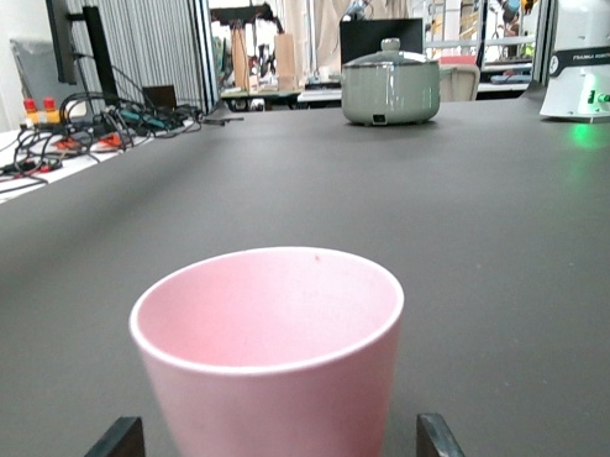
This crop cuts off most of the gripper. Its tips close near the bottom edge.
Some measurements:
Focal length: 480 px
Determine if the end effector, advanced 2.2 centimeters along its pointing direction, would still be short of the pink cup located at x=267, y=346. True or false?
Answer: false
